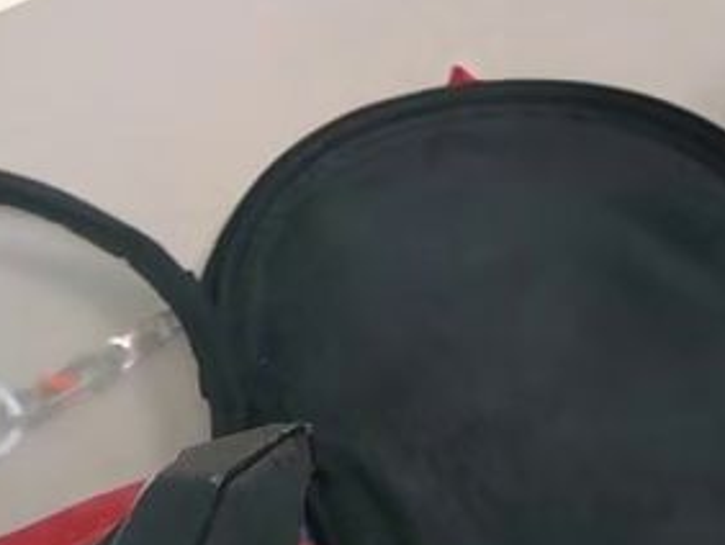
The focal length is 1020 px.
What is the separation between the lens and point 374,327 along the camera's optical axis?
0.859 ft

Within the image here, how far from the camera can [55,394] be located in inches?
10.96

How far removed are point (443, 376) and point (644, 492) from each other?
0.188 ft

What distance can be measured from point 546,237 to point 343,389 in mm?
78

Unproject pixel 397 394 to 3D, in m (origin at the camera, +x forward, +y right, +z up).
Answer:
(0.245, 0.009, -0.030)

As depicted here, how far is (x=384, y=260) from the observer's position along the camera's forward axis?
280 millimetres

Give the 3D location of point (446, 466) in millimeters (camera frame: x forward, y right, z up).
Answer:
(228, 19, -44)

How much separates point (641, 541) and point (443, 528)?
0.043 meters

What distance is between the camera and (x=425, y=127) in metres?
0.322

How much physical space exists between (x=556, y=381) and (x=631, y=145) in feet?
0.320

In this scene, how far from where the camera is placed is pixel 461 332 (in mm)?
259

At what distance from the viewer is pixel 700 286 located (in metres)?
0.264

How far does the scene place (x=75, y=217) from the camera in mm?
288

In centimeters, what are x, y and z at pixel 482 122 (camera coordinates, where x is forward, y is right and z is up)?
(32.3, 3.8, 4.7)

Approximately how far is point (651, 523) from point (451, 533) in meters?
0.044

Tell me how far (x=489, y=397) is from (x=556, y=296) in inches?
1.56

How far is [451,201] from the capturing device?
29.7 cm

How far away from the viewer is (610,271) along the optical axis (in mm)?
273
